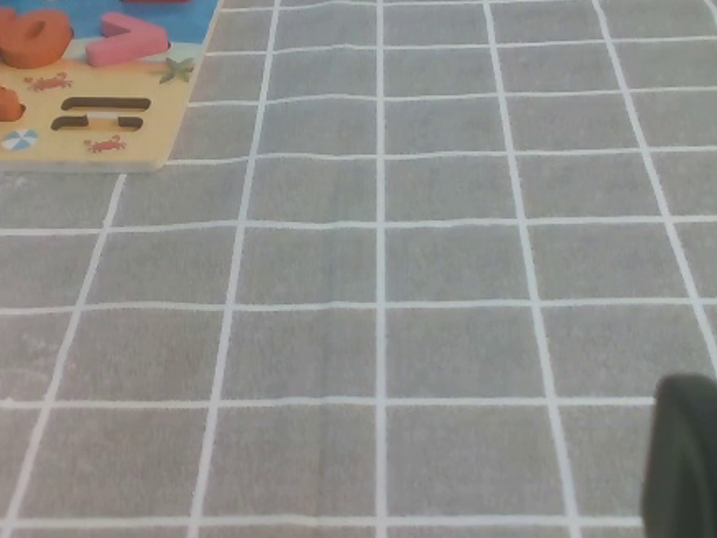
Distance of point (477, 481) from the lens in centimeters? Return JSON.
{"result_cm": 26.4}

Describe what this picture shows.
A grey cloth with crossing white lines covers the surface, with part of a colourful puzzle board at the top left and a dark gripper finger at the right edge.

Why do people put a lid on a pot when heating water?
A lid keeps the heat in so the water boils faster.

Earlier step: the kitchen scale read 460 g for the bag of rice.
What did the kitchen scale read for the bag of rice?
460 g

Find the depth of the bench at (484, 262). (Unit: centimeters) Return JSON.
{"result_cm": 32.8}

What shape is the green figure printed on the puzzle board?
It is shaped like a star.

